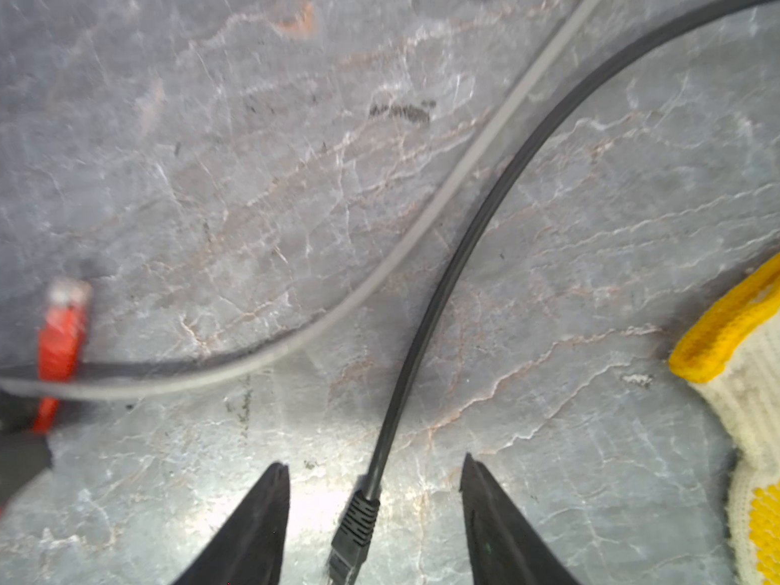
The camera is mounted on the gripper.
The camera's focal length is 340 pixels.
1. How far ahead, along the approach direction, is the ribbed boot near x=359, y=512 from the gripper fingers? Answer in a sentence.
Looking down the gripper's axis, the fingertips are behind the ribbed boot near x=359, y=512 by 26 millimetres.
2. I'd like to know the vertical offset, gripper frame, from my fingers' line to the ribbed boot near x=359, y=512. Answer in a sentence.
In the end effector frame, the vertical misalignment between the approach axis and the ribbed boot near x=359, y=512 is 55 millimetres down.
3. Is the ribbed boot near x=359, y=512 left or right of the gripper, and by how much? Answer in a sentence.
The left/right gap between the gripper fingers and the ribbed boot near x=359, y=512 measures 6 millimetres left.
